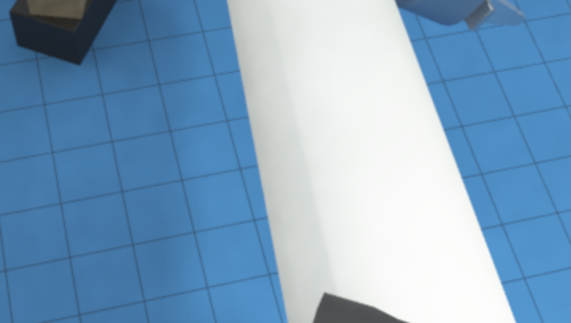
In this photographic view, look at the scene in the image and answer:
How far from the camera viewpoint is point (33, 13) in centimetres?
81.9

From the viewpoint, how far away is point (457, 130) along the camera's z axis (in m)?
0.842

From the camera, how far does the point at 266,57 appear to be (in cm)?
47.7

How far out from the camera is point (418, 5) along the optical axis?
0.700m

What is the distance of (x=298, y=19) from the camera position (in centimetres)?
47.7

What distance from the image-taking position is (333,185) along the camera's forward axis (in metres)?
0.407

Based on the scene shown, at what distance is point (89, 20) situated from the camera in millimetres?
840

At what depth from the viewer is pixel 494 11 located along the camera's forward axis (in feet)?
2.364
